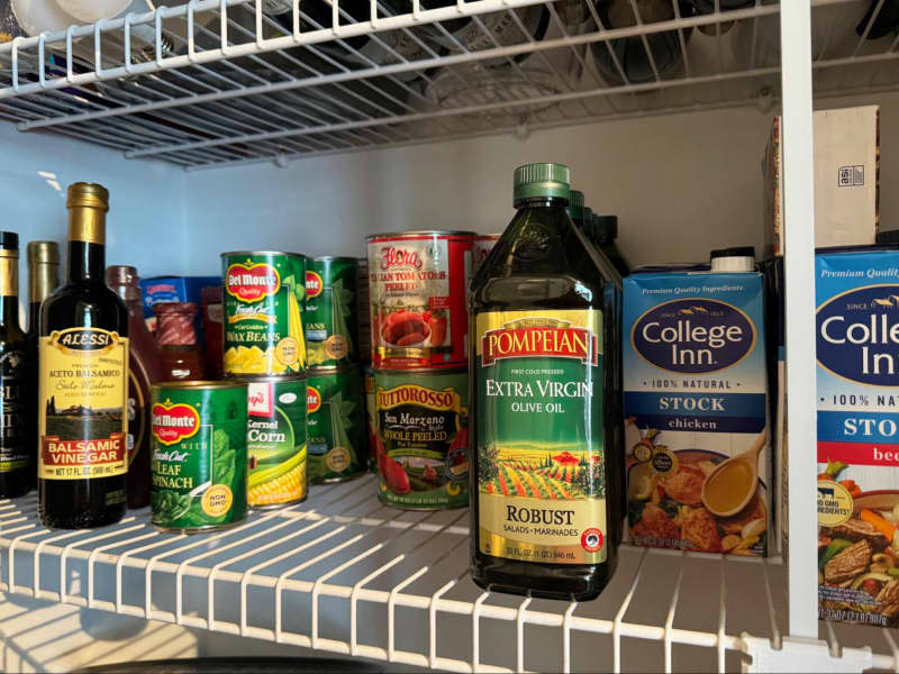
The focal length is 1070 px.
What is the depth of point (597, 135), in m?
0.96
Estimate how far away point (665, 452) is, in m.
0.72
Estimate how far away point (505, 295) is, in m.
0.68
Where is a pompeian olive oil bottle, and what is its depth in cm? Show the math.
Location: (543, 407)
Edges: (536, 164), (546, 595)
Size in pixels = √((546 − 536)² + (595 − 164)²) = 431 px
Real size ≈ 26.8 cm
Depth = focal length × real size / size in pixels = 1070 × 26.8 / 431 = 66.5 cm
